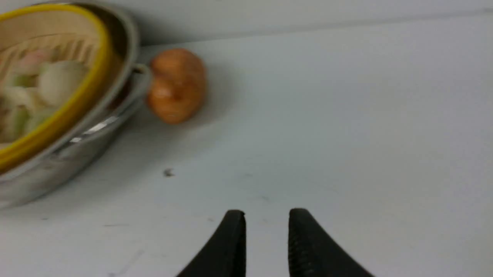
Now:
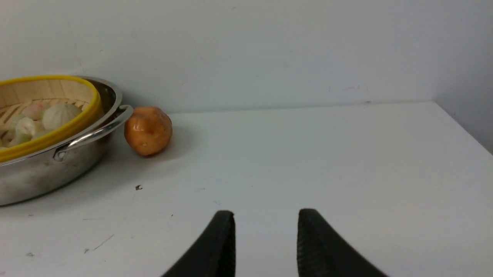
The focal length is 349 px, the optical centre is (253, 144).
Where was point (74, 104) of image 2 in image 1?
[82, 46]
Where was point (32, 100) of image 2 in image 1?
[30, 40]
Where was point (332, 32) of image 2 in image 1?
out of view
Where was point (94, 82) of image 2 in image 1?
[100, 13]
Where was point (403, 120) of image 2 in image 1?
out of view
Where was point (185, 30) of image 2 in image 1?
out of view
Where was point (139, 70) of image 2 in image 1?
out of view
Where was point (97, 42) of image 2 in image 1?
out of view
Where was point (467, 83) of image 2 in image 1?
out of view
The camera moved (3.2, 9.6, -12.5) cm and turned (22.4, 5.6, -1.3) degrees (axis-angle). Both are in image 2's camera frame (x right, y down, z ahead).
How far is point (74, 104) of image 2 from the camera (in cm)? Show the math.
Same point in image 1: (82, 46)
Lens distortion: small
With the camera's turn undone = (82, 46) rotated by (-22.4, -5.6, 1.3) degrees = (45, 179)
Parallax in y = 179 − 104 = 75 px
Pixels from centre = 179 − 144 = 35 px
Depth = (focal length × move down − pixels from centre × move ahead) ÷ parallax = (349 × 9.6 − 35 × (-12.5)) ÷ 75 = (3350.4 − (-437.5)) ÷ 75 = 3787.9 ÷ 75 = 50.5 cm
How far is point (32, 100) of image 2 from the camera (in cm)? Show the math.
Same point in image 1: (30, 40)
Lens distortion: small
With the camera's turn undone = (30, 40) rotated by (-22.4, -5.6, 1.3) degrees = (-10, 172)
Parallax in y = 172 − 100 = 72 px
Pixels from centre = 172 − 144 = 28 px
Depth = (focal length × move down − pixels from centre × move ahead) ÷ parallax = (349 × 9.6 − 28 × (-12.5)) ÷ 72 = (3350.4 − (-350)) ÷ 72 = 3700.4 ÷ 72 = 51.4 cm
